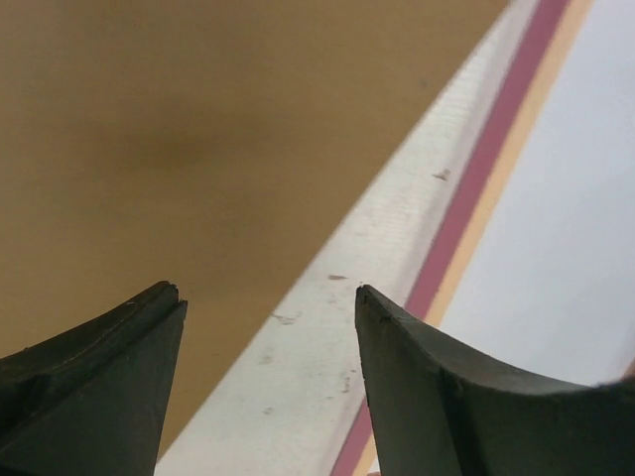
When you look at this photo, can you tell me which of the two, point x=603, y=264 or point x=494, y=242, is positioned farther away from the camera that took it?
point x=603, y=264

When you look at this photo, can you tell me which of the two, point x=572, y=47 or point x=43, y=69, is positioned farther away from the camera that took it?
point x=572, y=47

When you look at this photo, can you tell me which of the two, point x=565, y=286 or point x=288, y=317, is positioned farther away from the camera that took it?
point x=565, y=286

